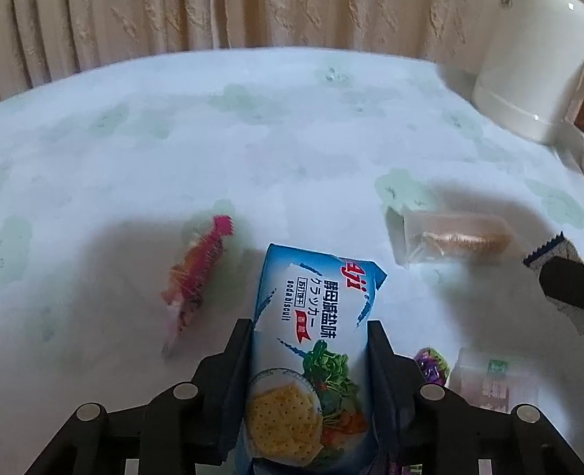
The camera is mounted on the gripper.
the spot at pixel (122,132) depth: 25.7 centimetres
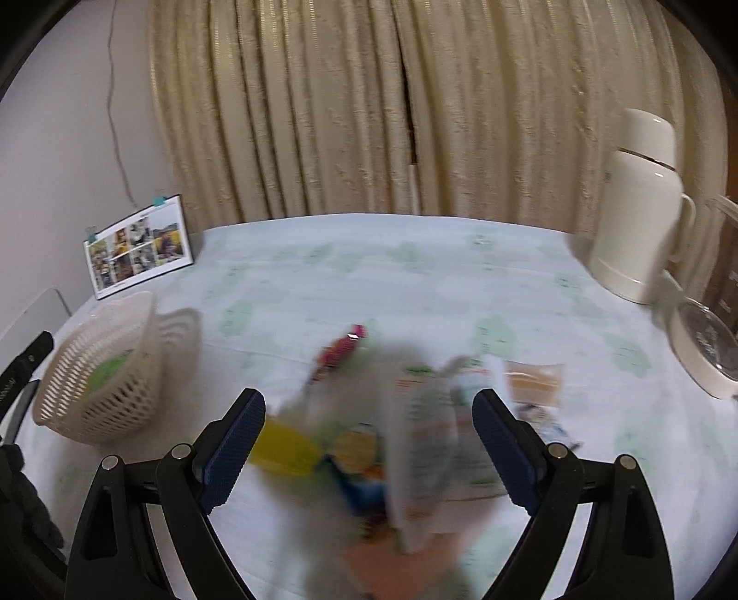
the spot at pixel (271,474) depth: 15.6 centimetres
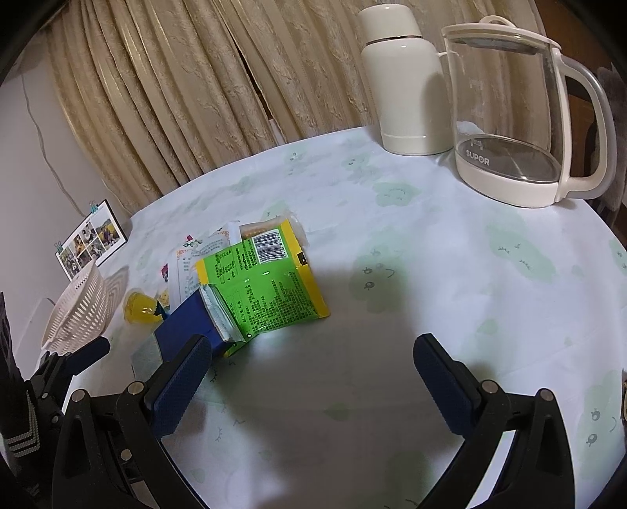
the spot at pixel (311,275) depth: 18.3 centimetres
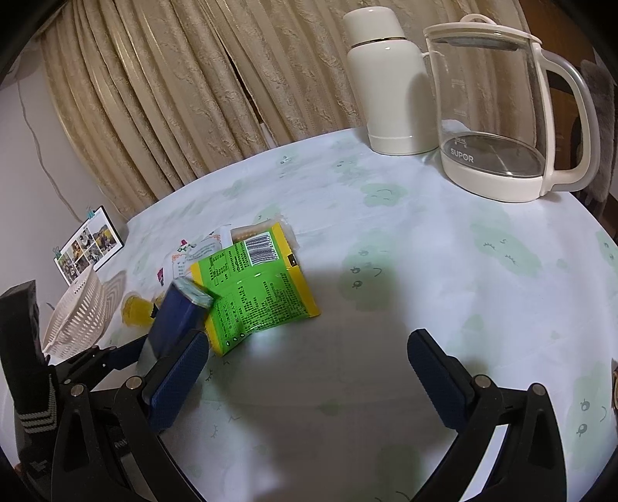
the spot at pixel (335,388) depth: 12.6 centimetres
